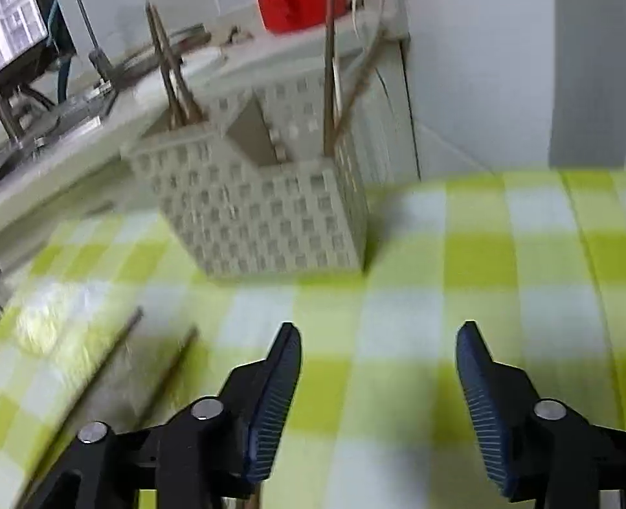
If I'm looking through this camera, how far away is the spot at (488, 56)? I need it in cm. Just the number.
39.5
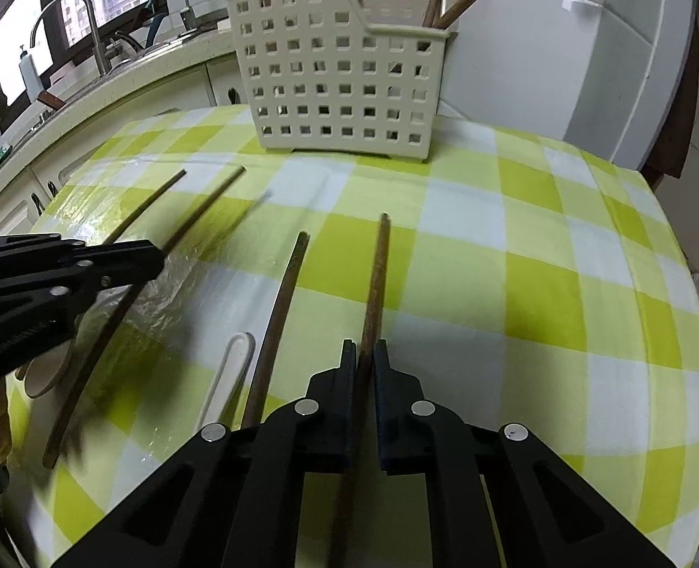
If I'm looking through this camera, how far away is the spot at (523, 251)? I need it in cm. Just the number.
16.2
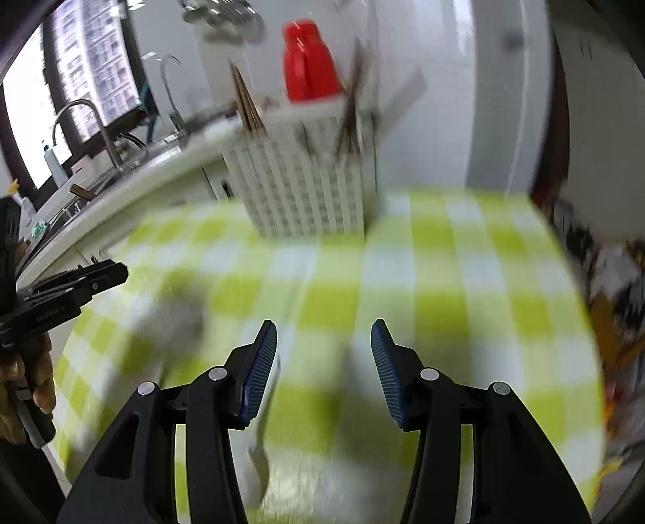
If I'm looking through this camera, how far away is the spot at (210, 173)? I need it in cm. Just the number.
51.0
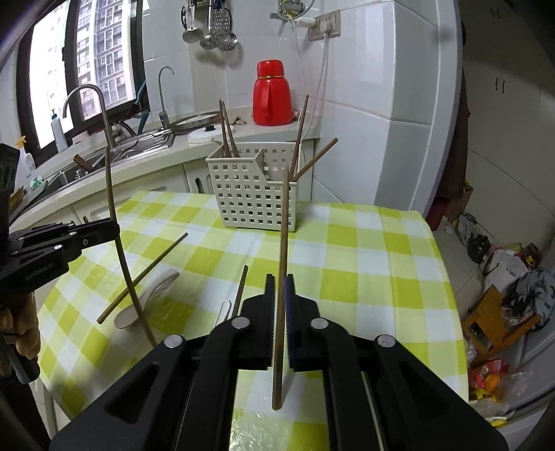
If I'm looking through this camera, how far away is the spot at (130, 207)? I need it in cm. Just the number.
49.4
